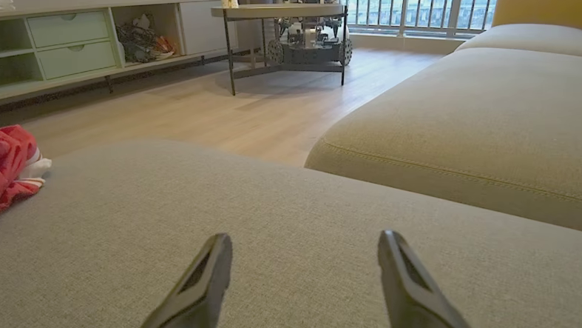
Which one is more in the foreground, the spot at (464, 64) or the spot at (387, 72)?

The spot at (464, 64)

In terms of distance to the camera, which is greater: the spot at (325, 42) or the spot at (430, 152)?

The spot at (325, 42)

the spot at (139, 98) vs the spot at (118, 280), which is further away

The spot at (139, 98)

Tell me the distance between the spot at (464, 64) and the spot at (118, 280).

1.00 m

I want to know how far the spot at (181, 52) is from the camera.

2.31 m

